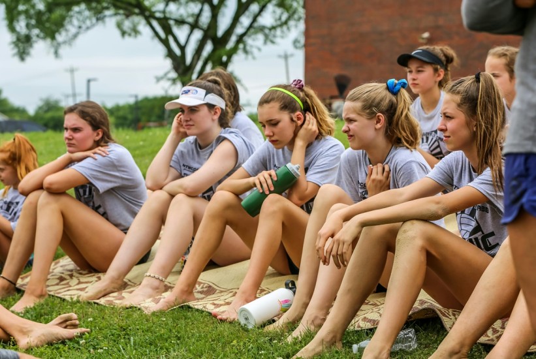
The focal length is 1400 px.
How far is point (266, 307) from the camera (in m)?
7.348
